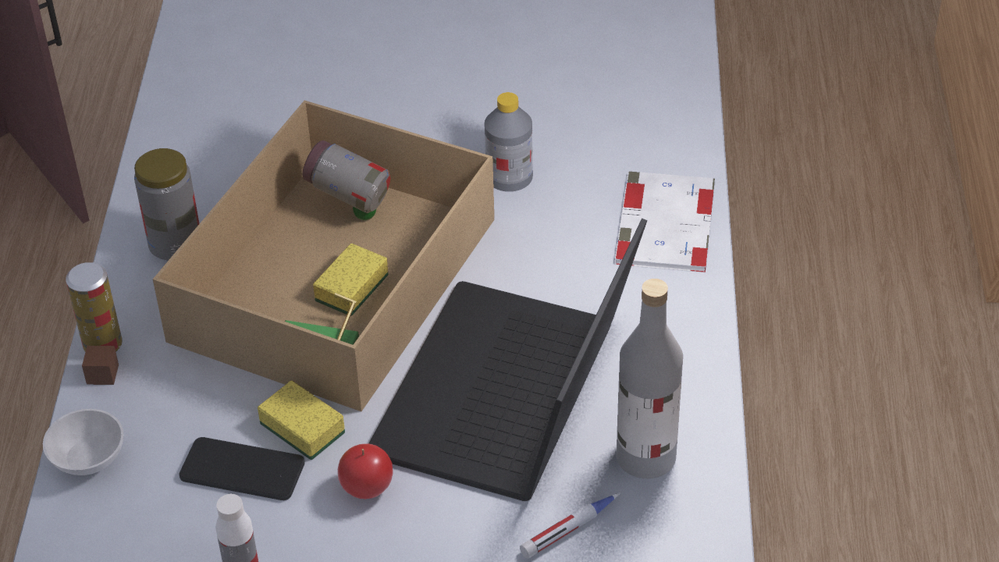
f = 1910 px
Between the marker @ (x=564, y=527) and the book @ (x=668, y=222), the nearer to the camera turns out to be the marker.
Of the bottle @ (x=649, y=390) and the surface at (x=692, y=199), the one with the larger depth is the surface at (x=692, y=199).
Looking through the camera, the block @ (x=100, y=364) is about 8.2 feet away.
